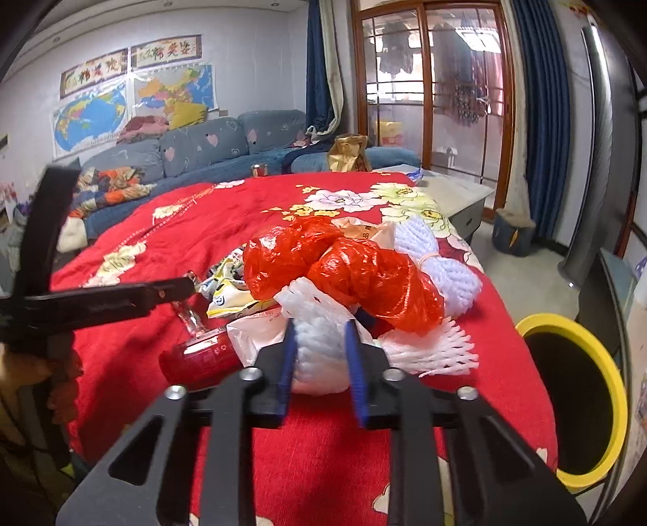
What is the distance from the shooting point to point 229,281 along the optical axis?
199 millimetres

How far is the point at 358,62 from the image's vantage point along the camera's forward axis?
201.7 cm

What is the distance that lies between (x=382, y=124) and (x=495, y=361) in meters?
2.744

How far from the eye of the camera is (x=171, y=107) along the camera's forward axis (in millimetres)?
1916

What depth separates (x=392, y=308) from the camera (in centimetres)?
14.2

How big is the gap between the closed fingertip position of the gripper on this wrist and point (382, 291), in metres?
0.043

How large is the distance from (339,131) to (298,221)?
2670mm

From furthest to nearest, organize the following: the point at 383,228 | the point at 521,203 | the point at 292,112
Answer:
the point at 292,112, the point at 521,203, the point at 383,228

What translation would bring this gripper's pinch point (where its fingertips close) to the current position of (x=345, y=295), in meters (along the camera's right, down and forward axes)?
(0.012, -0.020, 0.012)

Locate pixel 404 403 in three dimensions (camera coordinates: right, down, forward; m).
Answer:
(0.024, 0.040, 0.061)

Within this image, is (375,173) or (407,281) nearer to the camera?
(407,281)

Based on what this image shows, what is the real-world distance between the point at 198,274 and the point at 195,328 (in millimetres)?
105

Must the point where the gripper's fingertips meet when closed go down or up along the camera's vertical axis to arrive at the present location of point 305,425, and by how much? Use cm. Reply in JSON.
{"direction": "down", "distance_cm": 6.3}

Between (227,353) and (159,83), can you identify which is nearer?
(227,353)

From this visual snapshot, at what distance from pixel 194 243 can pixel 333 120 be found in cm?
243.8

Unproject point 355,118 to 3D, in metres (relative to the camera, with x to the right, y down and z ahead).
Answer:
(0.374, -1.634, 2.401)

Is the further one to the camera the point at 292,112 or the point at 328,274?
the point at 292,112

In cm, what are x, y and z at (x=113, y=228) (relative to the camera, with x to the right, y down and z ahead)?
(-56.4, -10.1, 49.2)

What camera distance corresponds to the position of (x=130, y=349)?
0.586 ft

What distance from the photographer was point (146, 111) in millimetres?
1745

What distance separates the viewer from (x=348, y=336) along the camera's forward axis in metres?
0.105

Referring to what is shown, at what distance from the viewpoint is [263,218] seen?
40.3 cm

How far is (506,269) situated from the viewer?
119.6cm

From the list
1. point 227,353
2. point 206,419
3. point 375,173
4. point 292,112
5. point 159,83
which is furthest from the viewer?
point 292,112

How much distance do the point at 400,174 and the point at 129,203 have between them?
1.755 meters

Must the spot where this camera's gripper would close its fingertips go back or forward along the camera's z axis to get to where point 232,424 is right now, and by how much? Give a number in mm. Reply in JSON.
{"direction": "back", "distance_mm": 76}

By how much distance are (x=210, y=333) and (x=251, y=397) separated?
122 mm
